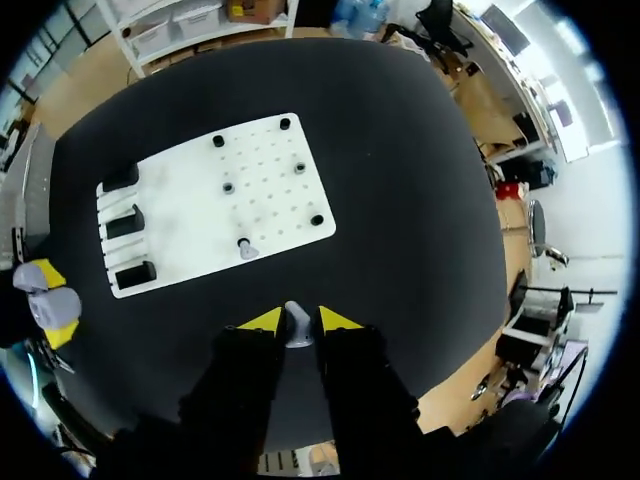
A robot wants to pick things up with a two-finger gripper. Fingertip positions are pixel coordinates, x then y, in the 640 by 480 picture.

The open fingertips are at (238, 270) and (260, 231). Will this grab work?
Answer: Yes

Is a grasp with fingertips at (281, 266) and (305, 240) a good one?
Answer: No

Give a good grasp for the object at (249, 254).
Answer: [[239, 266], [259, 237]]

